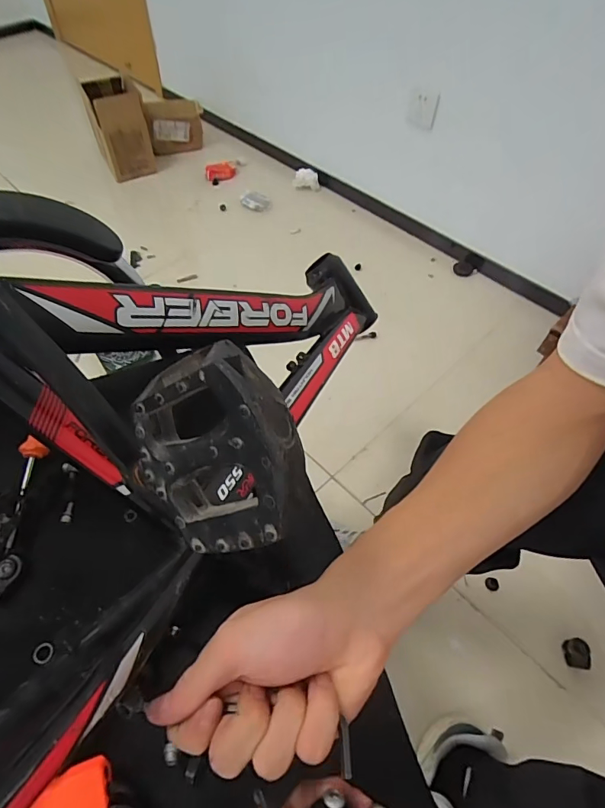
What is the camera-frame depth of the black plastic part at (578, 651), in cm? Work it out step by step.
Edges: (576, 637), (576, 669)
Real span parallel to the image plane ≈ 5.2 cm
Span in the image = 669 - 637 = 32 px
Focal length ≈ 440 px
Depth = focal length * real span / span in the image = 440 * 5.2 / 32 = 71.5 cm
